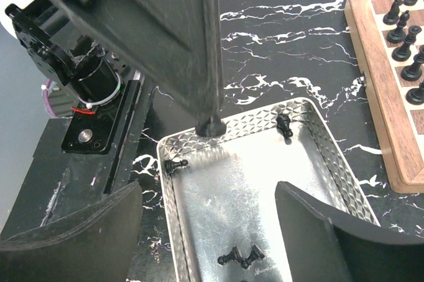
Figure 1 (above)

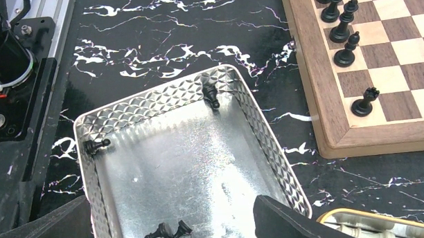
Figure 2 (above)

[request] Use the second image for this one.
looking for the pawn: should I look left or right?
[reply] right
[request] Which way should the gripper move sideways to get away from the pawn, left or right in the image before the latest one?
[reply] left
